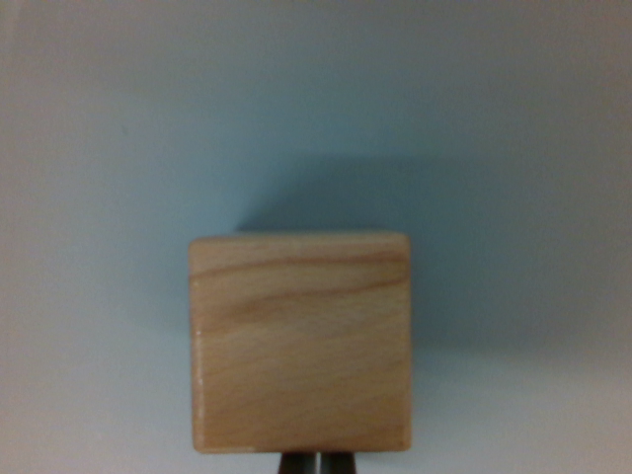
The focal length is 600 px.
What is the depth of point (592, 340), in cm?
16.0
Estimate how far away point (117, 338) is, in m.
0.165
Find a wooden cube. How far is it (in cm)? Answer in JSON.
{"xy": [301, 315], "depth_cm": 11.6}
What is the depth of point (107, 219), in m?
0.163
